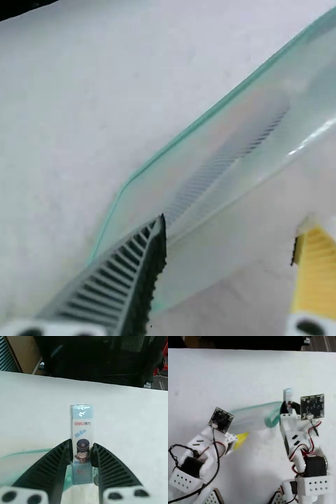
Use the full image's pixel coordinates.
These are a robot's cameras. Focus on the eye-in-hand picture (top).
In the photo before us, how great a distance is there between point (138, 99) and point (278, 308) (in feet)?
0.69

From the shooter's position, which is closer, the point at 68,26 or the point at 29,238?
the point at 29,238

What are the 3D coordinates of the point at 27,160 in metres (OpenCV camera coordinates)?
(-0.121, -0.006, 0.281)

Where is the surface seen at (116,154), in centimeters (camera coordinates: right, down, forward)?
(-4.4, -1.2, 27.2)

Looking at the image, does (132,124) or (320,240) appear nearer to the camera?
(320,240)

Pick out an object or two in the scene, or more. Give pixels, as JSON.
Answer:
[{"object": "translucent pouch", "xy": [240, 155]}]

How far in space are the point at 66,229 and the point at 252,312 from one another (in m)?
0.14

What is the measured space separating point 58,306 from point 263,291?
0.16 metres

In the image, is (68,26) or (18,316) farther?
(68,26)

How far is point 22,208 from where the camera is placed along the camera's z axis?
25.7 cm

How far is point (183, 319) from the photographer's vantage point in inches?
7.89

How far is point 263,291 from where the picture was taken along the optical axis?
202 millimetres

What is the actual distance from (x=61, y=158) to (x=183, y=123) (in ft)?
0.36

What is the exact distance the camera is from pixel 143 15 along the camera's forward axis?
1.206 ft

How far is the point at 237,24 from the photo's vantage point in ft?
1.11

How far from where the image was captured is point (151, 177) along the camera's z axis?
23.6cm

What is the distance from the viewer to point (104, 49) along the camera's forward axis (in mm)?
346

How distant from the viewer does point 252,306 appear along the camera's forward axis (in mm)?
198
